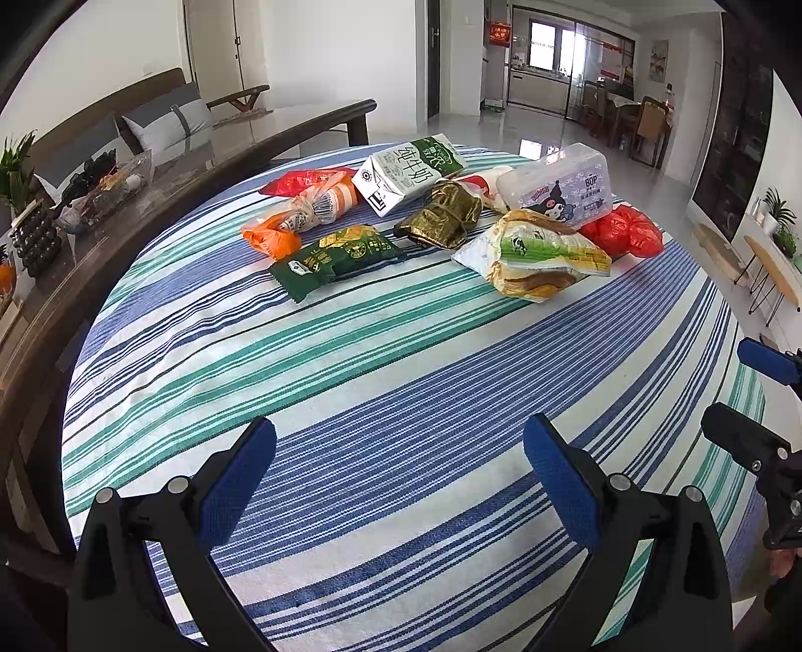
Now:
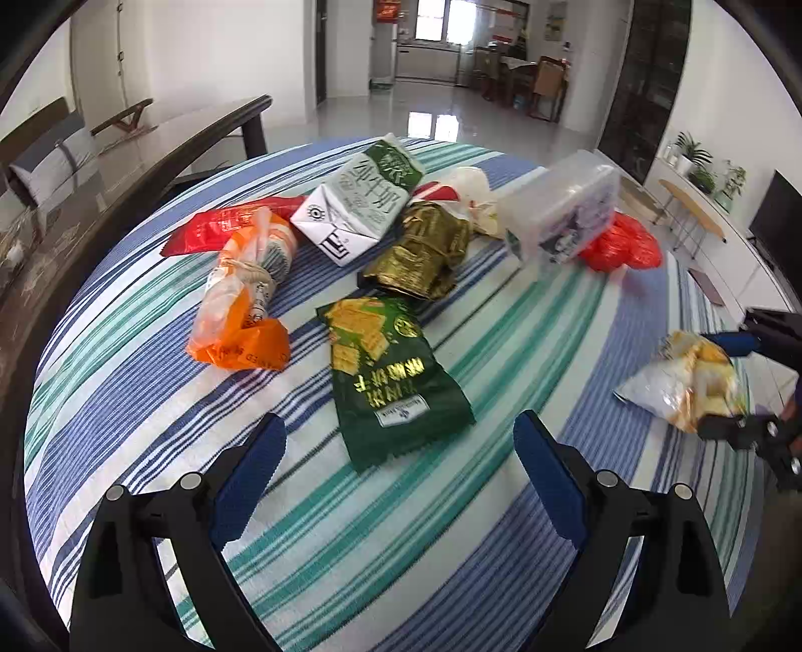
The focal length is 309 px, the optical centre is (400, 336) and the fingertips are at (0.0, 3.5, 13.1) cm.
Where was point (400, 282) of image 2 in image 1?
[427, 234]
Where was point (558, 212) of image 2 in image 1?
[539, 184]
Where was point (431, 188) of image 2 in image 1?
[465, 176]
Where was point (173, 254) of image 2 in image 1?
[268, 195]
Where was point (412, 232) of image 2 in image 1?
[438, 202]
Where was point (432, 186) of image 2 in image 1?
[467, 174]
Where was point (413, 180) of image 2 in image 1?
[451, 168]
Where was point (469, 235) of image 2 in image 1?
[481, 209]
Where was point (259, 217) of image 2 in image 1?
[331, 177]
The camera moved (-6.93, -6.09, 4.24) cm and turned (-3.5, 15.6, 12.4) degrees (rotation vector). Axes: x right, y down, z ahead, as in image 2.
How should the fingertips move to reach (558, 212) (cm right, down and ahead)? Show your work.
Match in image 1: (539, 184)
Lens distortion: large, but it mostly cancels out here
Without the rotation = (539, 184) rotated by (3.5, -15.6, -12.4) degrees = (415, 154)
Disparity in x = 415 - 558 = -143 px
Pixels from centre = 415 - 400 = 15 px
Depth = (focal length · move right - pixels from centre · move ahead) / disparity = (309 · (-6.93) - 15 · 4.24) / (-143) = (-2141.37 - 63.6) / (-143) = -2204.97 / (-143) = 15.4 cm
Right of the camera ≈ 9.3 cm
Down from the camera ≈ -7.3 cm
Offset = (right, down, depth) - fingertips = (9.3, -7.3, 15.4) - (0.0, 3.5, 13.1) = (9.3, -10.8, 2.3) cm
Between the fingers? no
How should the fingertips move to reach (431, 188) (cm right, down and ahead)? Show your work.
Match in image 1: (465, 176)
Lens distortion: large, but it mostly cancels out here
Without the rotation = (465, 176) rotated by (3.5, -15.6, -12.4) degrees = (342, 151)
Disparity in x = 342 - 431 = -89 px
Pixels from centre = 342 - 400 = -58 px
Depth = (focal length · move right - pixels from centre · move ahead) / disparity = (309 · (-6.93) - (-58) · 4.24) / (-89) = (-2141.37 - (-245.92)) / (-89) = -1895.45 / (-89) = 21.3 cm
Right of the camera ≈ 2.3 cm
Down from the camera ≈ -11.3 cm
Offset = (right, down, depth) - fingertips = (2.3, -11.3, 21.3) - (0.0, 3.5, 13.1) = (2.3, -14.8, 8.2) cm
Between the fingers? no
